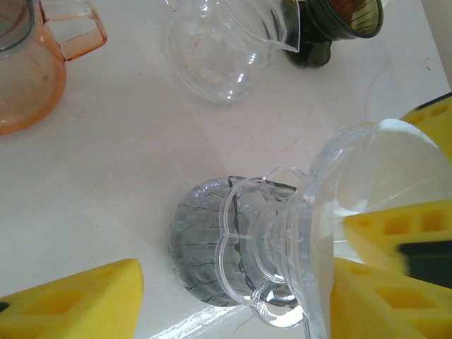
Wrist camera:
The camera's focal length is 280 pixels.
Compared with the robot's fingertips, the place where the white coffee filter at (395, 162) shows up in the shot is higher.
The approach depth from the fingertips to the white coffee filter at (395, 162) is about 4.6 cm.
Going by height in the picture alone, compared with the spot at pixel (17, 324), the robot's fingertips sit higher.
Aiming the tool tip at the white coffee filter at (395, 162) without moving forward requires 7.5 cm right and 2.0 cm up.
